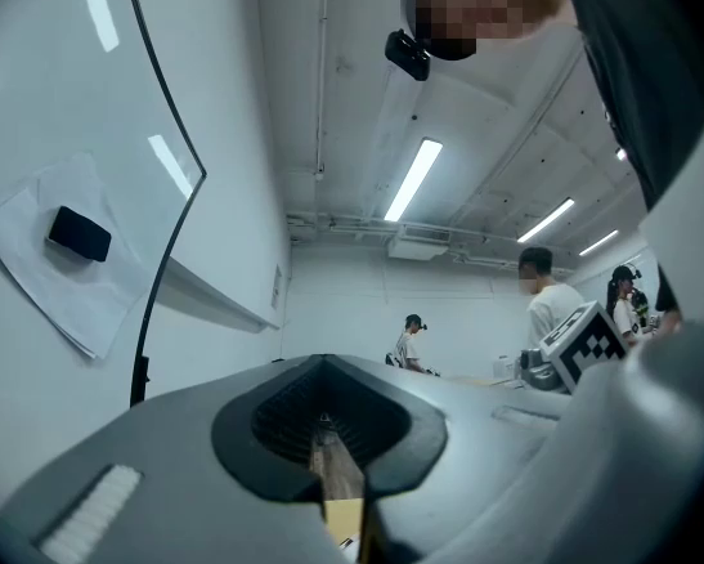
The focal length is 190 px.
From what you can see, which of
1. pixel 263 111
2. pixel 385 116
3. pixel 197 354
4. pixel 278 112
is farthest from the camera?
pixel 385 116

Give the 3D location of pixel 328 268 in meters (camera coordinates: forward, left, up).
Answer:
(3.567, 0.427, 0.249)

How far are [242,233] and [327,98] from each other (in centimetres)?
165.0

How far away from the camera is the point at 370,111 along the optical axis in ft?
5.444

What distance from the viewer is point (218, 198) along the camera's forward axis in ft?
2.786

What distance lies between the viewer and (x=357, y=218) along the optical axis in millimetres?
2930

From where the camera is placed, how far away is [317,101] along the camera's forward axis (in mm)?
1275

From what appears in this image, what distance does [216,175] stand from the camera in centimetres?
78.5

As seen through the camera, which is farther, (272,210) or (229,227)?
(272,210)

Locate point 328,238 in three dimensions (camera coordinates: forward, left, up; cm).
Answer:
(374.3, 45.1, 85.2)

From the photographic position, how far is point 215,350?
1213 mm

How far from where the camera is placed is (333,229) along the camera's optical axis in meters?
3.170

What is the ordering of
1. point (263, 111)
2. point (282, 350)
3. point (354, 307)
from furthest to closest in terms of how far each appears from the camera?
point (354, 307) > point (282, 350) > point (263, 111)

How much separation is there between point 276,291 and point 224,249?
63.03 inches

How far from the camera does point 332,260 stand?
11.938ft

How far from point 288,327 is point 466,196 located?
3745 mm

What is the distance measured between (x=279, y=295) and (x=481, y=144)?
11.924ft

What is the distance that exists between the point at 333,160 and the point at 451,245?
2.779 metres

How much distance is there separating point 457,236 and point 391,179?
1997 millimetres

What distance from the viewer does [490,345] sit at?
3758 mm

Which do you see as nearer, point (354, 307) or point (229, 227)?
point (229, 227)

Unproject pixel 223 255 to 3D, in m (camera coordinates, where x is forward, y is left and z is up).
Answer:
(0.995, 0.759, 0.148)
